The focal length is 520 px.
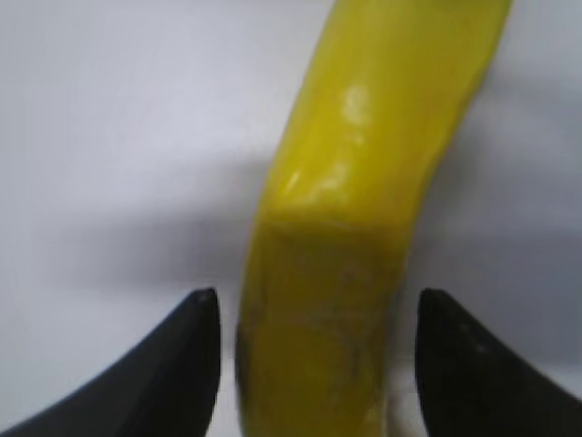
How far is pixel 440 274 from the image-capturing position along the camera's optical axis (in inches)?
5.56

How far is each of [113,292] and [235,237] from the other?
40 mm

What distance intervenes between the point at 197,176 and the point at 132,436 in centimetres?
8.7

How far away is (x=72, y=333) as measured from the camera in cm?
16.0

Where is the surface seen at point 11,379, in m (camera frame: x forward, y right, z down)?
(0.164, -0.083, 0.048)

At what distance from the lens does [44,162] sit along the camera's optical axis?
0.149 m

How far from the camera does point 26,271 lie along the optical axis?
156 millimetres

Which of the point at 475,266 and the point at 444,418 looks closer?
the point at 444,418

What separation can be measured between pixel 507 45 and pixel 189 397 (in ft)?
0.357

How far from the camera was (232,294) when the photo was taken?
0.153m

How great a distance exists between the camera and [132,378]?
0.277 ft

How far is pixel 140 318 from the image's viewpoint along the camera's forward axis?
0.516ft

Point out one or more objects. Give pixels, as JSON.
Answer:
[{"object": "banana", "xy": [380, 141]}]

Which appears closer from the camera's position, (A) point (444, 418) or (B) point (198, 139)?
(A) point (444, 418)

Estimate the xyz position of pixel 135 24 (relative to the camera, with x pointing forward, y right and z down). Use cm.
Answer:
(14.1, -4.2, -5.2)

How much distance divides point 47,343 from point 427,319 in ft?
0.371

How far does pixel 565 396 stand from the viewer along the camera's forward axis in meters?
0.078
